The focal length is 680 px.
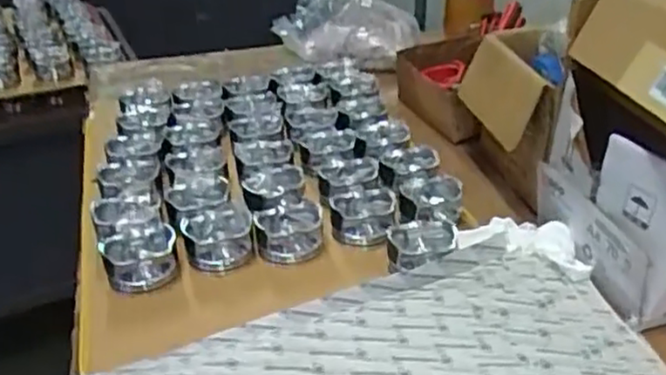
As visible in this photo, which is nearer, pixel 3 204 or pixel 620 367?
pixel 620 367

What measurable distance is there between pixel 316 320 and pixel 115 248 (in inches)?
10.35

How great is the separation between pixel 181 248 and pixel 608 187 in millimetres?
496

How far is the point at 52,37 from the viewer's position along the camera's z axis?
1750 millimetres

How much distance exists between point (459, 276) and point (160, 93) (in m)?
0.64

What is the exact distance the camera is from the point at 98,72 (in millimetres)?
1470

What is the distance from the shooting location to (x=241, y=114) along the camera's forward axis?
3.708ft

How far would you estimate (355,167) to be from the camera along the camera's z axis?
38.06 inches

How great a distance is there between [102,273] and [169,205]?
122 mm

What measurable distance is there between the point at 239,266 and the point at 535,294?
1.155ft

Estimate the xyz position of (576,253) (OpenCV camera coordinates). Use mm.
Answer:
(292, 79, 799)

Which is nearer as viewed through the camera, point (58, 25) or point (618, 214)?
point (618, 214)

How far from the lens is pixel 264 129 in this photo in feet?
3.57

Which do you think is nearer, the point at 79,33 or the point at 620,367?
the point at 620,367

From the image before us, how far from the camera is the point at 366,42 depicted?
4.469 ft

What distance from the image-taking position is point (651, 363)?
67.1cm

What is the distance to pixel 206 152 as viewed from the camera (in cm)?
103.1

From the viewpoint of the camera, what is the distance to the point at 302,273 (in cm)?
82.2

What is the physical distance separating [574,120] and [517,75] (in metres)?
0.19

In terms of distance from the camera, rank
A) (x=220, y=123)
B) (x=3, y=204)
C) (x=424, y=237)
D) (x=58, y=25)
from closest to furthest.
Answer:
(x=424, y=237) → (x=220, y=123) → (x=3, y=204) → (x=58, y=25)

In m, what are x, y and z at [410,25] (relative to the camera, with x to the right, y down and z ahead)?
(0.162, -0.333, 1.437)

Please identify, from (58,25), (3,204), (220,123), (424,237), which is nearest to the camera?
(424,237)

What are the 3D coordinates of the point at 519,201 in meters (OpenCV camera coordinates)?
(0.278, 0.022, 1.000)
